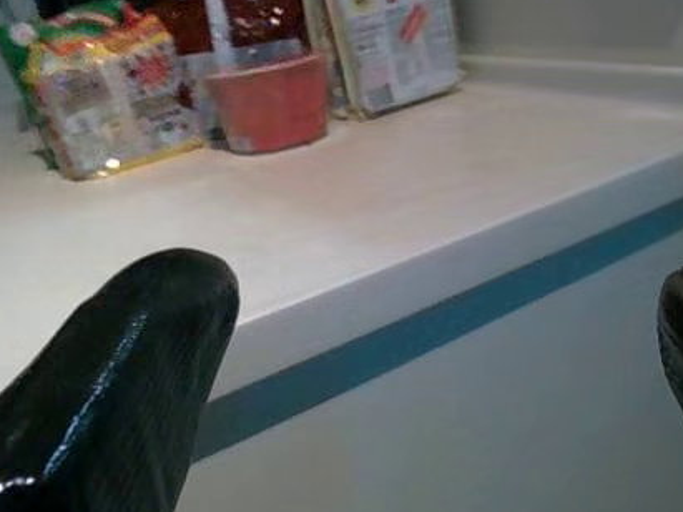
The spot at pixel (447, 88) lies at roughly 74.0 centimeters from the camera.
The estimated depth of the spot at pixel (550, 193) from the camera is 42.3 centimeters.
The spot at pixel (530, 393) is at a depth of 47.2 centimeters.
From where the picture was taken, the spot at pixel (236, 403) is about 37.0 centimeters away.
The spot at pixel (512, 241) lies at roughly 40.2 centimeters from the camera.
Looking through the camera, the spot at pixel (417, 424) is about 43.5 centimeters away.
